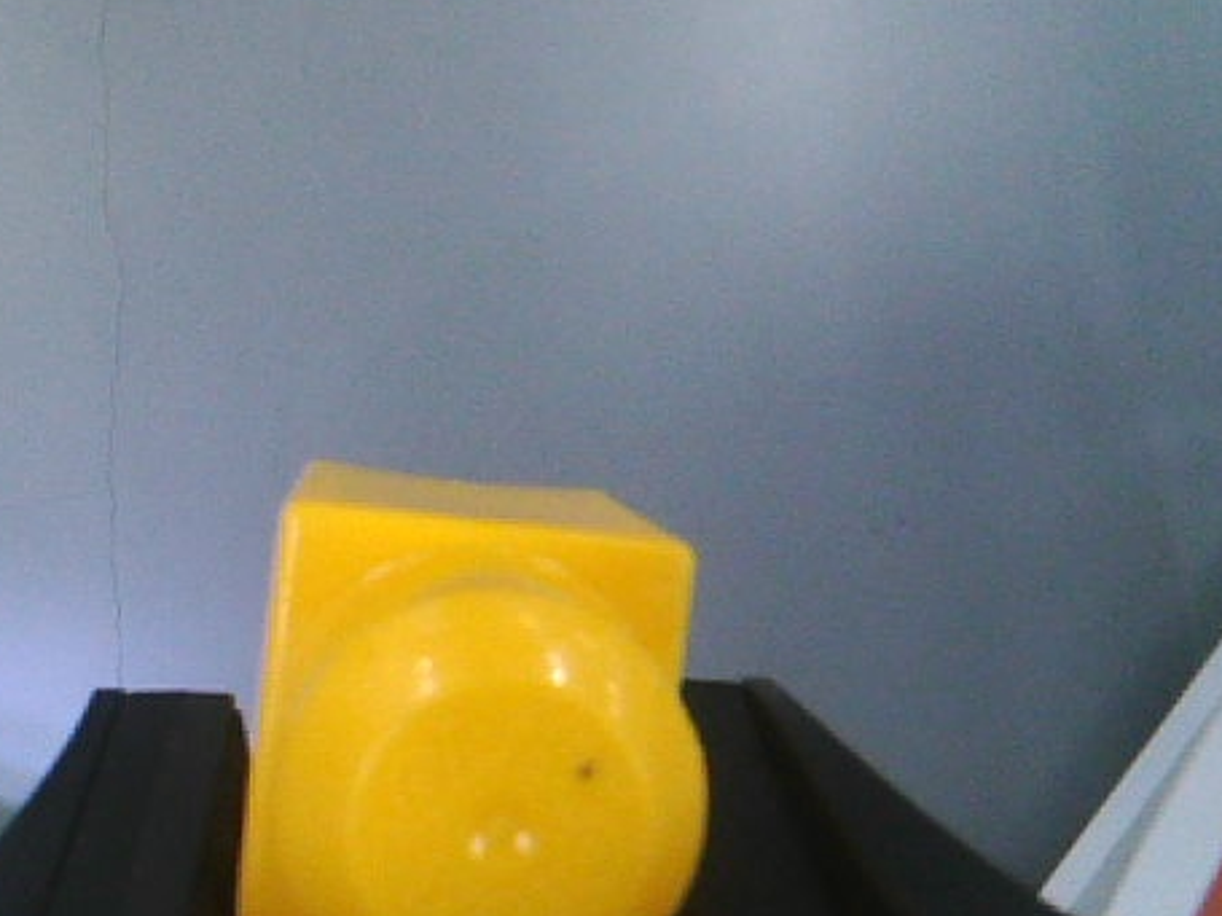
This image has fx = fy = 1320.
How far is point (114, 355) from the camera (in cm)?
112.6
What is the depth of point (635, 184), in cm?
120.3
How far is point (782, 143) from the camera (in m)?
1.228
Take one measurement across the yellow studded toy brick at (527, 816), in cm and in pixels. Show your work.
Real size ~ 3.6 cm
Edge pixels: (249, 786), (703, 835)
Size in the image = sqrt((703 - 249)**2 + (835 - 786)**2) = 457 px
